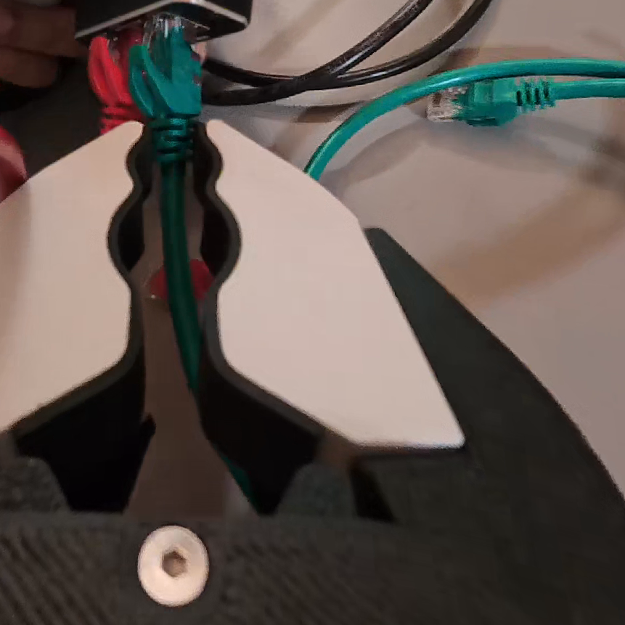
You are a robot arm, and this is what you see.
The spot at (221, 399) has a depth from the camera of 7.7 centimeters.
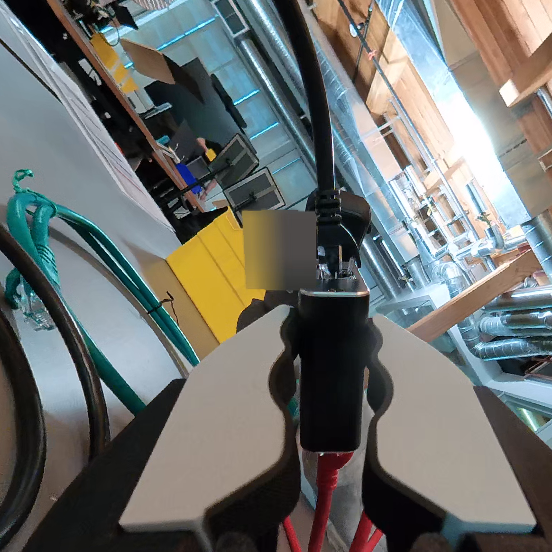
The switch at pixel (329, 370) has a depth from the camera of 11.5 centimeters.
